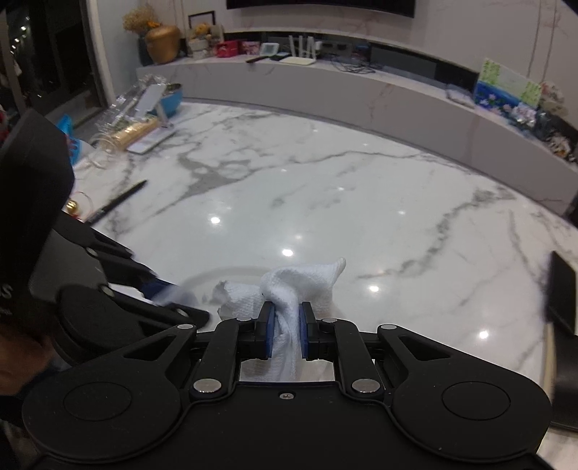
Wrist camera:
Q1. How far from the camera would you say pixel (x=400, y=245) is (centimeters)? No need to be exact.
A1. Approximately 31 centimeters.

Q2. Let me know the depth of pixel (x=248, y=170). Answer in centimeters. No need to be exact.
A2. Approximately 41 centimeters.

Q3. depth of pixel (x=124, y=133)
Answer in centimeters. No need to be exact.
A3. Approximately 47 centimeters.

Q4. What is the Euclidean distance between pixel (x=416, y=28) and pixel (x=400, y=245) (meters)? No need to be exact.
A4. Approximately 1.44 meters.

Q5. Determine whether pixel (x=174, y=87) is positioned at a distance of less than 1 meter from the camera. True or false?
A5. True.

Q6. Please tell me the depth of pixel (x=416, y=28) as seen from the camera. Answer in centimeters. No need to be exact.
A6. Approximately 97 centimeters.

